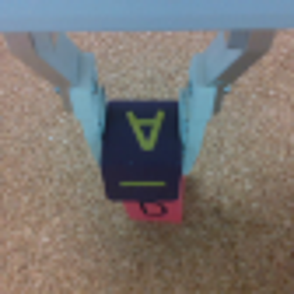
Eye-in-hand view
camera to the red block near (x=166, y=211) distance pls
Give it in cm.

22.2 centimetres

